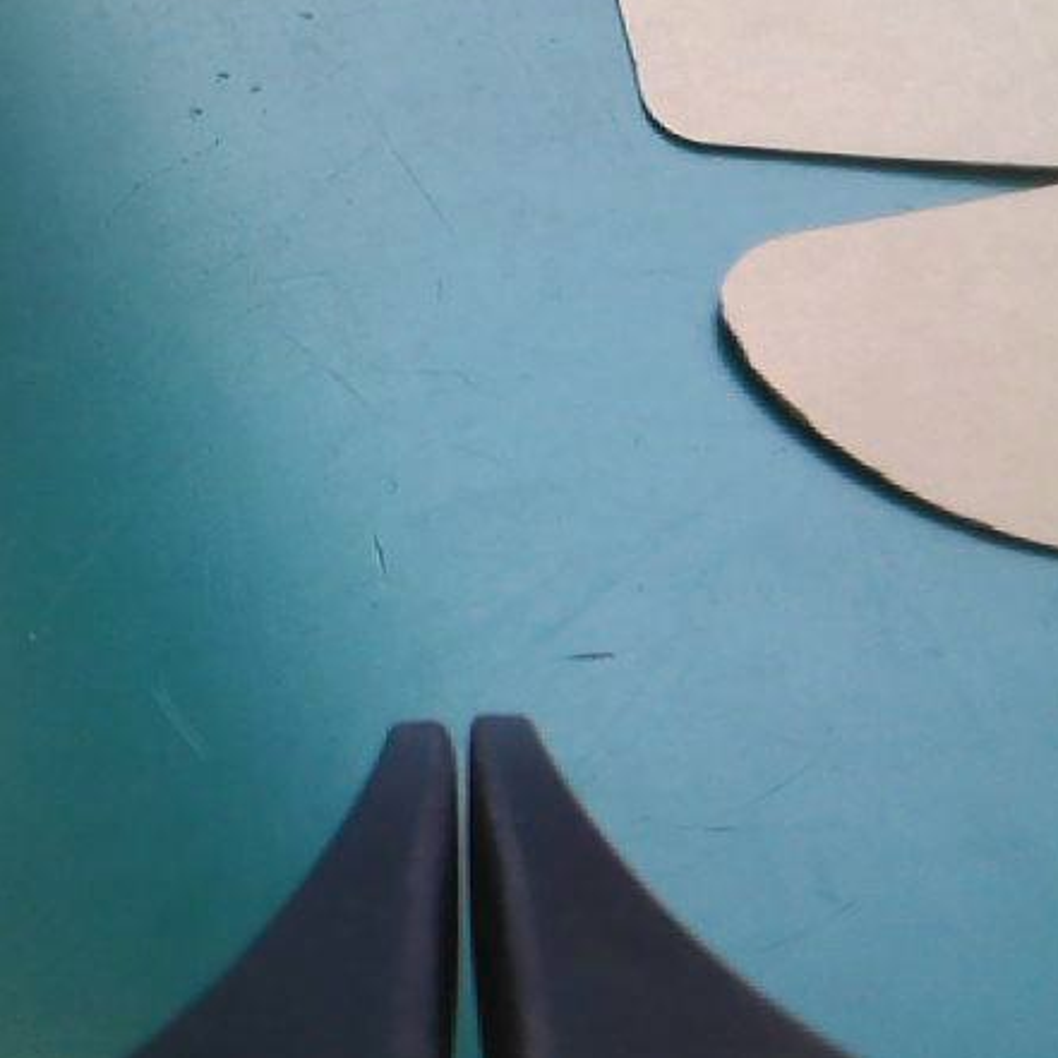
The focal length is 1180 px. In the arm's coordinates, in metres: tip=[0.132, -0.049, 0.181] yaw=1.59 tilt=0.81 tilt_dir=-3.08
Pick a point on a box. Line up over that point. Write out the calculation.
Box: at (984, 365)
Spot straight below the gripper: (496, 930)
Offset right in the image ≈ 0.116 m
Offset up in the image ≈ 0.119 m
Image right, in the arm's axes = (cos(yaw), sin(yaw)) = (cos(1.59), sin(1.59)) = (-0.019, 1.000)
Image up, in the arm's axes = (-sin(yaw), cos(yaw)) = (-1.000, -0.019)
Move = offset right × image right + offset up × image up = 0.116 × (-0.019, 1.000) + 0.119 × (-1.000, -0.019) = (-0.121, 0.114) m
New position = tip + move = (0.132, -0.049) + (-0.121, 0.114) = (0.011, 0.065) m
Distance to move = √((-0.121)² + 0.114²) = 0.166 m
Already lined up (within 0.02 m)? 0.166 ≥ 0.02, so no
